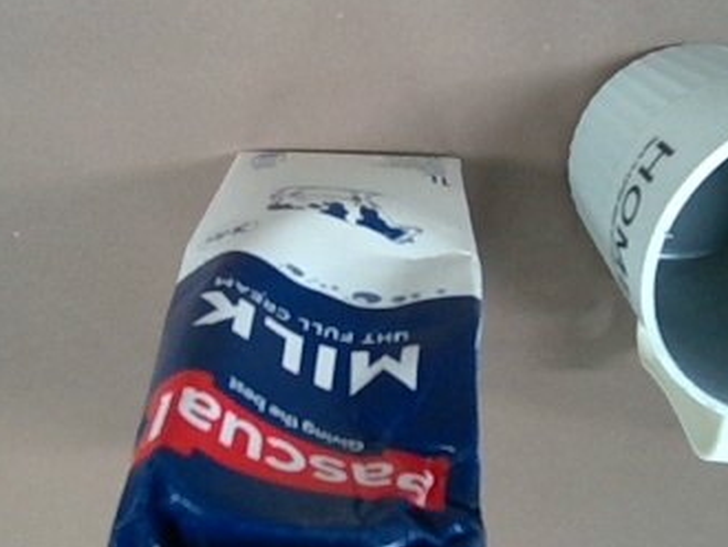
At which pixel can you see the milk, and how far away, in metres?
[314, 406], 0.144 metres

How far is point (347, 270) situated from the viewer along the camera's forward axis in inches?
7.23

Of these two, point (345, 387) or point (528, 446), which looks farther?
point (528, 446)

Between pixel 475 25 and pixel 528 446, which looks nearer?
pixel 475 25

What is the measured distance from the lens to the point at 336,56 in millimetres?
268

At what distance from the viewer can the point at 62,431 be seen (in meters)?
0.328

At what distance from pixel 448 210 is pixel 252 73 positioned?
0.089 metres

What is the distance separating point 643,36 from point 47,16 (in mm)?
187

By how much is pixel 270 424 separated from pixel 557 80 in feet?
0.575

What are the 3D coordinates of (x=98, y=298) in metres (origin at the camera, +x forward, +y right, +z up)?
(0.305, -0.095, -0.009)

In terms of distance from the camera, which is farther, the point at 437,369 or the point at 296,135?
the point at 296,135

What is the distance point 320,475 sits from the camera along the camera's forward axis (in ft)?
0.424

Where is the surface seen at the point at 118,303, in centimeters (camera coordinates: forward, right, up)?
(30.5, -8.8, -1.0)

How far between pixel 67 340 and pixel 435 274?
0.177m

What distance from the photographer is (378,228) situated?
0.671ft

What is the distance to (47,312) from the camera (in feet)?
1.008

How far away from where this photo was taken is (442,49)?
26.7 centimetres

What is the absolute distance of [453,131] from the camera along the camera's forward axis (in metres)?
0.277
